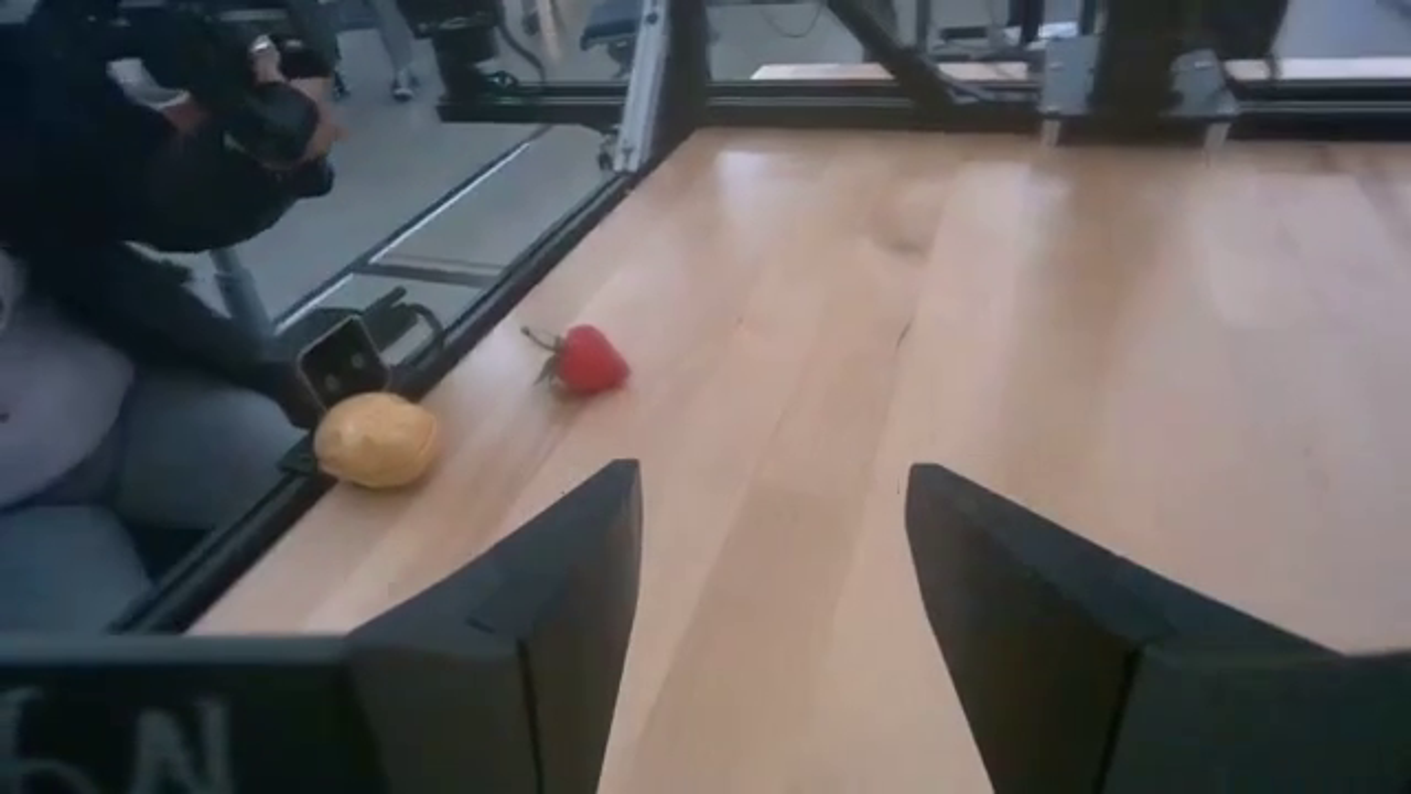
Check whether the tan toy potato at [380, 433] measures more than 2.3 cm from side to side. Write 1 for yes and 0 for no.
1
Tell me which of the tan toy potato at [380, 433] and the red strawberry at [585, 365] is more distant from the lens.
The farther one is the red strawberry.
